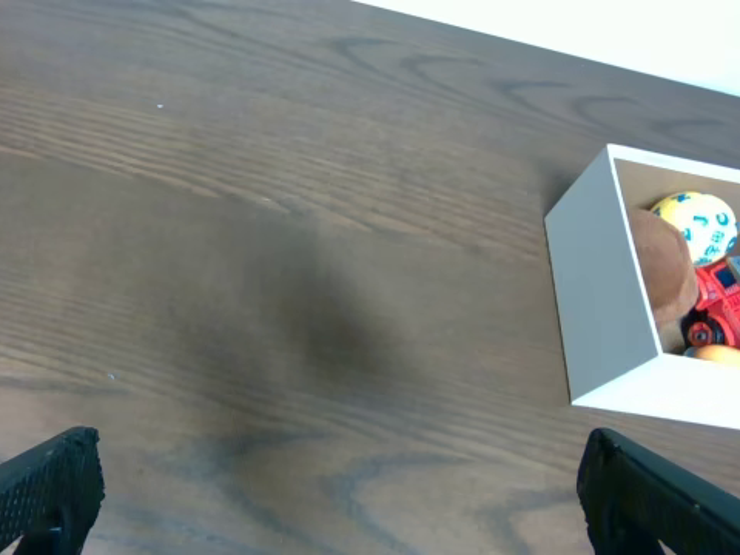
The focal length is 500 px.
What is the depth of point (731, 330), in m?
0.398
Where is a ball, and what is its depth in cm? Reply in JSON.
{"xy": [697, 213], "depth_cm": 39.8}
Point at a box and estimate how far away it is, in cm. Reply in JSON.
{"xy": [629, 378], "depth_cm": 34.2}
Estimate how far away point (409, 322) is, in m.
0.406
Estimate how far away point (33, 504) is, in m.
0.075
